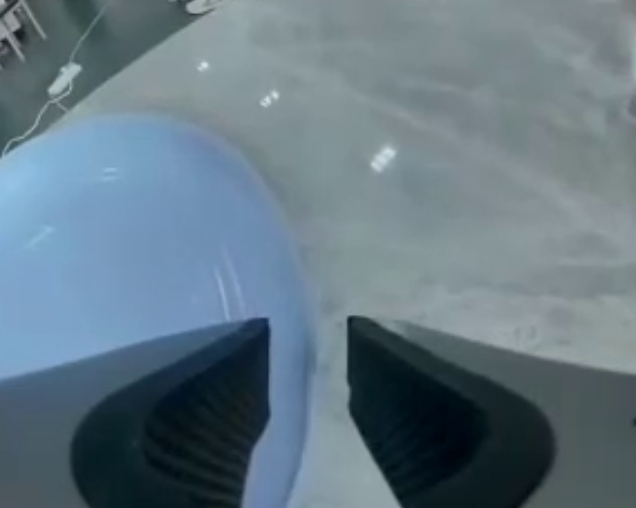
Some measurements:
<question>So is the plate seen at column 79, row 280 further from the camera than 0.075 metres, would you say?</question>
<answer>yes</answer>
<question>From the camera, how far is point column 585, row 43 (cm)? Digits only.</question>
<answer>21</answer>
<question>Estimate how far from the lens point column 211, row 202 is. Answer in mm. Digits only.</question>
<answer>181</answer>
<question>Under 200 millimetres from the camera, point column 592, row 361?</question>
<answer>yes</answer>
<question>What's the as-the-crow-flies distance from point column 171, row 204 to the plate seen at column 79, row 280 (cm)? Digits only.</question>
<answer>7</answer>
